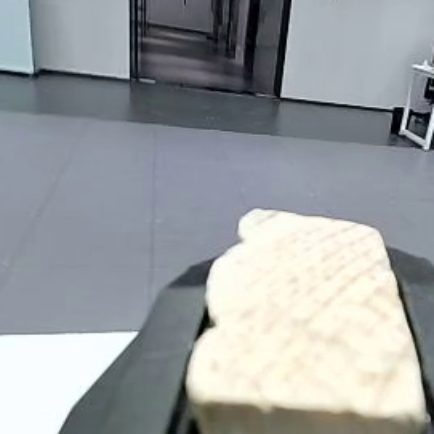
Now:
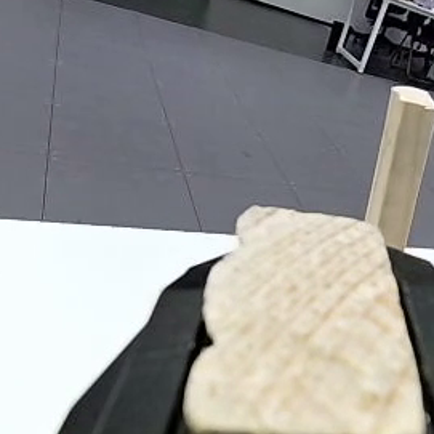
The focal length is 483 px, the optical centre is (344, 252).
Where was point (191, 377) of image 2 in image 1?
on the gripper
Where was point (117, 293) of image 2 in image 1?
hidden
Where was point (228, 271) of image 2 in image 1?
on the gripper
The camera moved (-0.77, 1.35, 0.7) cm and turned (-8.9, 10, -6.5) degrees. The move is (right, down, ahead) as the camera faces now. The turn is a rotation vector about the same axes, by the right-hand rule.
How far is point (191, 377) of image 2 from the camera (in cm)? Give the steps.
Match in image 1: it moves with the camera, so can't triangulate
Depth by eye ≈ 6.1 cm
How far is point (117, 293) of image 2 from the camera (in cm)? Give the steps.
Match in image 1: hidden, so can't triangulate
Depth by eye ≈ 38.2 cm
